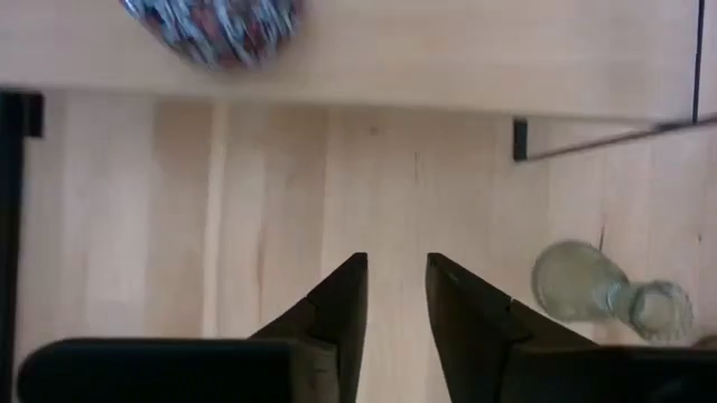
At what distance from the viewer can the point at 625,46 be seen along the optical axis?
0.159 m

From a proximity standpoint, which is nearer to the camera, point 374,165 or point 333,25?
point 333,25

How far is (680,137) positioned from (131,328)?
0.493 metres

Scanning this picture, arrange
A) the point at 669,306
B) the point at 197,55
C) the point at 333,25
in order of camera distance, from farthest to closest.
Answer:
1. the point at 669,306
2. the point at 333,25
3. the point at 197,55

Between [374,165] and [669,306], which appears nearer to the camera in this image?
[669,306]

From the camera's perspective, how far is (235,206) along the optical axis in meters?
0.296

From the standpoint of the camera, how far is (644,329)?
22.1cm

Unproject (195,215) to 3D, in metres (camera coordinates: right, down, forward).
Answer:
(-0.135, 0.008, 0.294)

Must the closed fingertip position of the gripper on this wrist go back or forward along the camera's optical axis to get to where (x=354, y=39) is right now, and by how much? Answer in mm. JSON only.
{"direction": "forward", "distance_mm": 44}

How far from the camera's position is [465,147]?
0.999ft

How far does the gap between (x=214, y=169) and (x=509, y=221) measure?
9.80 inches

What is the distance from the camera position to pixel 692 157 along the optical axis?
12.38 inches

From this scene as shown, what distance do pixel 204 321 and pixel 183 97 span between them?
0.677 feet

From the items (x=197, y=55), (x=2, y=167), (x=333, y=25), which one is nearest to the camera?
(x=197, y=55)

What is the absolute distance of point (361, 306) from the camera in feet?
0.257

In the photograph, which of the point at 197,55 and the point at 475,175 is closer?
the point at 197,55

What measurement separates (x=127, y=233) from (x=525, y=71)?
30.5 cm

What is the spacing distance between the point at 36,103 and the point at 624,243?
19.75 inches

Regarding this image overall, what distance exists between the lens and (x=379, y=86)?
0.504 ft

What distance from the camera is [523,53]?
0.514ft

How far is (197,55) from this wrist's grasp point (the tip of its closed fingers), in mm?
95

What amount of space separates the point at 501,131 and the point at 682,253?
19.4 centimetres

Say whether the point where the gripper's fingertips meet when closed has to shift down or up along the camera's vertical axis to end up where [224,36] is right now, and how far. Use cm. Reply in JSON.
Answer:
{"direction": "up", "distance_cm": 7.2}

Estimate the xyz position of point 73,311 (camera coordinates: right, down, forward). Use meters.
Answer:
(-0.233, 0.086, 0.289)

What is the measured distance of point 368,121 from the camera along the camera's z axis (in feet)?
0.985

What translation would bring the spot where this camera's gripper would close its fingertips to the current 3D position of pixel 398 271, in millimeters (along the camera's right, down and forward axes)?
(20, 36, 193)

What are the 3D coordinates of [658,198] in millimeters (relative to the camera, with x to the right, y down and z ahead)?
(259, -6, 313)
